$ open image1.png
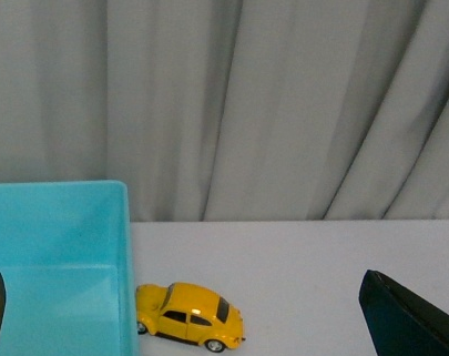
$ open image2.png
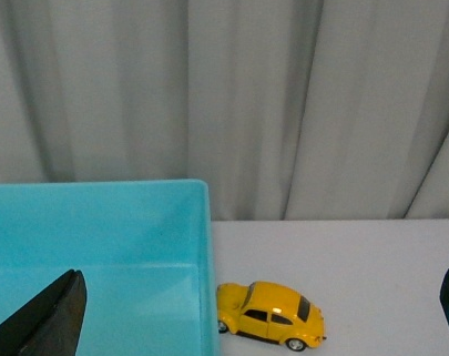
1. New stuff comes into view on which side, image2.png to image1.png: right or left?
Right
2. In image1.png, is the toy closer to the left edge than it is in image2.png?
Yes
